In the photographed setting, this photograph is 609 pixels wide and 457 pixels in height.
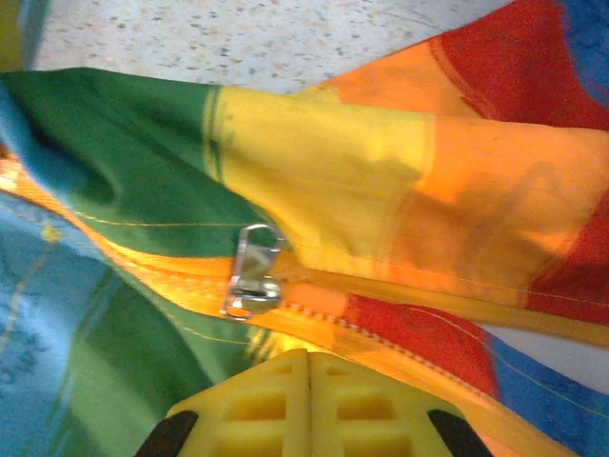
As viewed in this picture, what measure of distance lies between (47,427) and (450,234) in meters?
0.132

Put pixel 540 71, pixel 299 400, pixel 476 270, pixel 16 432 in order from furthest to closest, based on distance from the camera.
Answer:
pixel 540 71 → pixel 476 270 → pixel 16 432 → pixel 299 400

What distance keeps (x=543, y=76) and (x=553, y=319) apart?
10.4 cm

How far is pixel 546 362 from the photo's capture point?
0.426 feet

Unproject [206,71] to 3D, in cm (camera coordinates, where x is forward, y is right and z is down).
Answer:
(17.5, -4.7, -7.6)

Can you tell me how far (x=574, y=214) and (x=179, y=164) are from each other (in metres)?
0.123

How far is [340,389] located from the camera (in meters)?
0.071

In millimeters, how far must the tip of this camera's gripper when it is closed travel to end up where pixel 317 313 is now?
22

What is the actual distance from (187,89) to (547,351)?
0.146 meters

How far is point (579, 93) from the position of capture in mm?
163

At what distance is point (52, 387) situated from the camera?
0.099 metres

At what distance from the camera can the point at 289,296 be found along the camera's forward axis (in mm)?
114

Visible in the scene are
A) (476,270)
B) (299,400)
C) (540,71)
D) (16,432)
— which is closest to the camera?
(299,400)

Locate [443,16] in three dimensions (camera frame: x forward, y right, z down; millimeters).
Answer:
(193, 72, -113)

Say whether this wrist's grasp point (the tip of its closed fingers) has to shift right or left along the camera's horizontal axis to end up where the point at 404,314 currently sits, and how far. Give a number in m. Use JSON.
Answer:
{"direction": "right", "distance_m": 0.031}

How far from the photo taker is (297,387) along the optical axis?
0.234 ft

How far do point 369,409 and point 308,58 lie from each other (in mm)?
161

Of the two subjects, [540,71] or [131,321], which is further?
[540,71]

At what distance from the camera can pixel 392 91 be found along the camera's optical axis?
0.160m

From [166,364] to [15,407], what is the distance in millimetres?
40

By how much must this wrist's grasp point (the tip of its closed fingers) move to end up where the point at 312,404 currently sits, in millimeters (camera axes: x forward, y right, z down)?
(-28, 0, -4)

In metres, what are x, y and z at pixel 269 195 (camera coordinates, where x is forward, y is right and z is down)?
(0.115, -0.011, -0.011)

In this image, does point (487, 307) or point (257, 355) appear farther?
point (487, 307)

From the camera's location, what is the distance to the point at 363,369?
3.11 inches

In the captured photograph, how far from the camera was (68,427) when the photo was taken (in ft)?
0.320

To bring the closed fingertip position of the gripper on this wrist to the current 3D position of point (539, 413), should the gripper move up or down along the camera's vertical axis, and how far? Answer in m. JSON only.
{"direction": "down", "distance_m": 0.023}

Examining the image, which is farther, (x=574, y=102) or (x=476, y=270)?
(x=574, y=102)
